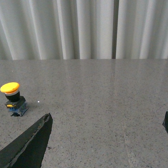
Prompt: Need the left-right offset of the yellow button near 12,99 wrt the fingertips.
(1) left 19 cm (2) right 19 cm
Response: (1) left 19 cm

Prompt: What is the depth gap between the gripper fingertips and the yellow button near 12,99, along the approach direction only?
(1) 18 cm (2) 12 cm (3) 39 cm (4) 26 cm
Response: (1) 18 cm

